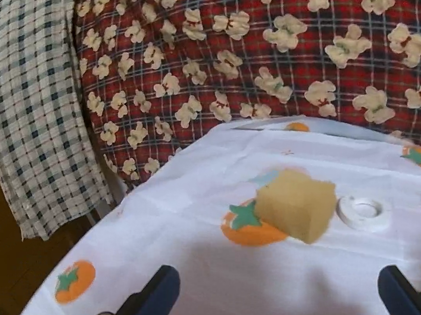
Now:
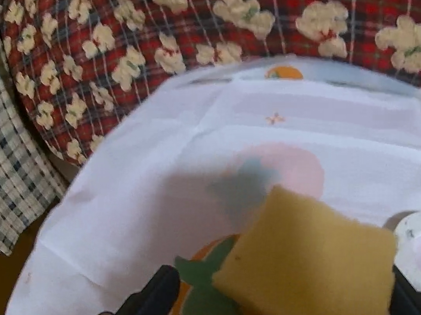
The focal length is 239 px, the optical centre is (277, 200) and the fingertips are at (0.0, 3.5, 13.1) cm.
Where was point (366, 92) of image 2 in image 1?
[349, 139]
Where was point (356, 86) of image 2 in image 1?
[343, 136]
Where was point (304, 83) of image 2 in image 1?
[309, 134]
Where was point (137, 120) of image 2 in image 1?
[199, 145]
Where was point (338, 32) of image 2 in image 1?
[330, 100]
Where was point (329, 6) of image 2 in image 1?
[324, 83]
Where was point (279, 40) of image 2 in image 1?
[295, 105]
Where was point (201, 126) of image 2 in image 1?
[243, 153]
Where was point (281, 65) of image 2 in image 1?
[295, 121]
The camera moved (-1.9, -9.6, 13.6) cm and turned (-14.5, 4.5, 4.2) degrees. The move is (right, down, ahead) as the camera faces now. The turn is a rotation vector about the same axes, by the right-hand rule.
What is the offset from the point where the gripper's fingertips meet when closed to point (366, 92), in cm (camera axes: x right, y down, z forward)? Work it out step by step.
Same point in image 1: (349, 139)
Lens distortion: too large to triangulate
Depth by eye ≈ 25.9 cm
Right of the camera ≈ 11.0 cm
Down from the camera ≈ -13.3 cm
From the fingertips = (right, down, depth) - fingertips = (11.0, -13.3, 25.9) - (0.0, 3.5, 13.1) = (11.0, -16.8, 12.8) cm
Is that point where the fingertips would close? no
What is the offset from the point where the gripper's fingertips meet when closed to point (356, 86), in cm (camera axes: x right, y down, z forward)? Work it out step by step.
Same point in image 1: (343, 136)
Lens distortion: too large to triangulate
Depth by eye ≈ 26.6 cm
Right of the camera ≈ 9.9 cm
Down from the camera ≈ -14.4 cm
From the fingertips = (right, down, depth) - fingertips = (9.9, -14.4, 26.6) - (0.0, 3.5, 13.1) = (9.9, -17.9, 13.5) cm
Is that point where the fingertips would close? no
